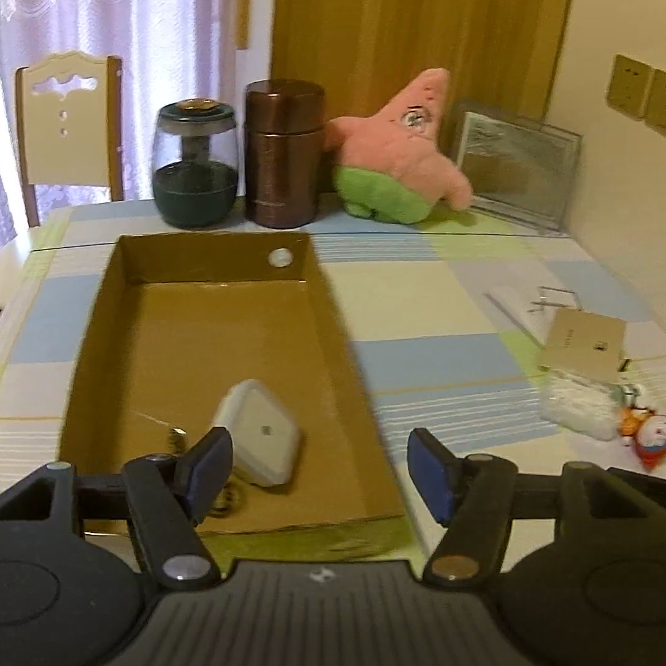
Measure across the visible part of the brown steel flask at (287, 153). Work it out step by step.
Physical size ≈ 10.3 cm
Opposite edges: (244, 153), (321, 153)
Apparent size = 321 - 244 = 77 px
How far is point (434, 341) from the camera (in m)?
0.472
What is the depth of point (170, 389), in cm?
38.5
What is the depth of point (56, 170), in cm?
111.7
